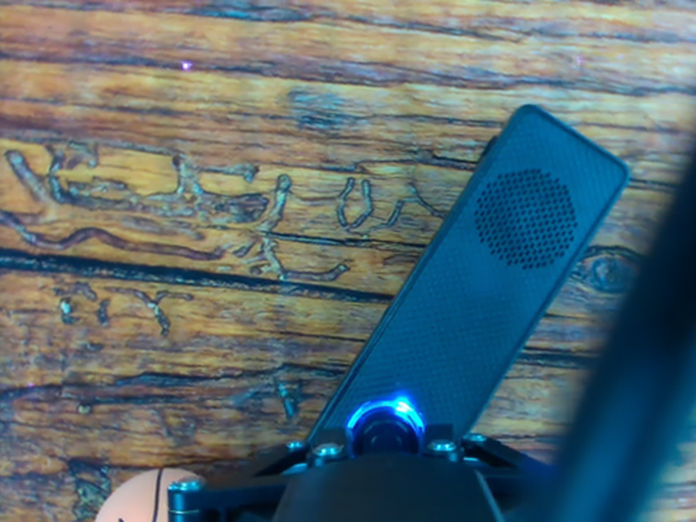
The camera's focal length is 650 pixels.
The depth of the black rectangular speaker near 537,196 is 28.5 centimeters.
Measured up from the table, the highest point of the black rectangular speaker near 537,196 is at 5.9 centimeters.
